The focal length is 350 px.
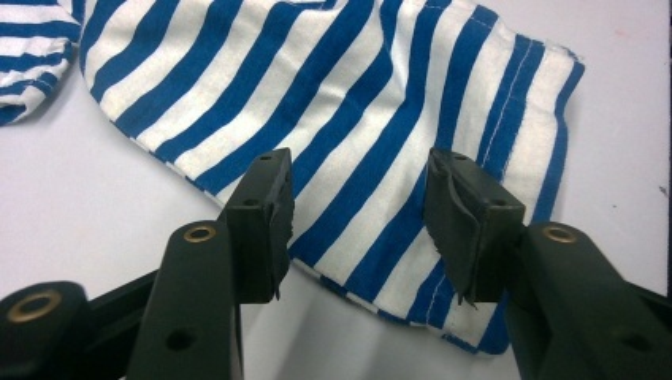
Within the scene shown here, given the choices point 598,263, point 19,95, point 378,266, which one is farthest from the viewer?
point 19,95

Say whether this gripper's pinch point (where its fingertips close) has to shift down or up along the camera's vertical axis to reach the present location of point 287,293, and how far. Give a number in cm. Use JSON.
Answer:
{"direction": "down", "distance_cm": 2.7}

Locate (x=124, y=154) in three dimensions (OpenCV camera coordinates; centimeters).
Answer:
(-7.4, -1.3, 11.9)

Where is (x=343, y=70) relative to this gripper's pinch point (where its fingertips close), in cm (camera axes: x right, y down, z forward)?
(-0.7, -4.4, 0.8)

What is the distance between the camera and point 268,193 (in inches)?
2.75

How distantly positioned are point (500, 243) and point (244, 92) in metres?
0.088

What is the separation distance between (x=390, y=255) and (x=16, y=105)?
143 millimetres

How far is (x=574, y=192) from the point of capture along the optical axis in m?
0.109

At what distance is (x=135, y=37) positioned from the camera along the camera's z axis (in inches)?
4.60

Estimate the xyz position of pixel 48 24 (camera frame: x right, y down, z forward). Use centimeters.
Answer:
(-12.3, -7.1, 14.7)

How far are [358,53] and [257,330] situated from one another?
0.308 feet

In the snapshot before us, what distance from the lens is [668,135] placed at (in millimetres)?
118

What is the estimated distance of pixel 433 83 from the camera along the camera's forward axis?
0.116 m

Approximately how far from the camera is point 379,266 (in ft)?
0.319

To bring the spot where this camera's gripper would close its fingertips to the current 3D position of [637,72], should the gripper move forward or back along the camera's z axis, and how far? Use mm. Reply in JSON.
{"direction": "forward", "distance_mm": 20}

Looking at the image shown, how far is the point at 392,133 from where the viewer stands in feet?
0.381

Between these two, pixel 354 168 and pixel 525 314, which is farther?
pixel 354 168

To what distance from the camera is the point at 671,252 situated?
100 mm

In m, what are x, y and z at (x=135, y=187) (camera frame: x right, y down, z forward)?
(-0.066, -0.001, 0.114)

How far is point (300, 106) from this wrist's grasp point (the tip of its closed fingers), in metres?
0.036

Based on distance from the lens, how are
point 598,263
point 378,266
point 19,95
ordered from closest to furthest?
1. point 598,263
2. point 378,266
3. point 19,95

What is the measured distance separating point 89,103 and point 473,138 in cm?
13.9

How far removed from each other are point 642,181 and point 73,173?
0.621ft

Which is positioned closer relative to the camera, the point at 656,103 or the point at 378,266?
the point at 378,266

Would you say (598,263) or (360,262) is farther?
(360,262)

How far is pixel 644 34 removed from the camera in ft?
0.463

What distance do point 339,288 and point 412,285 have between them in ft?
0.066
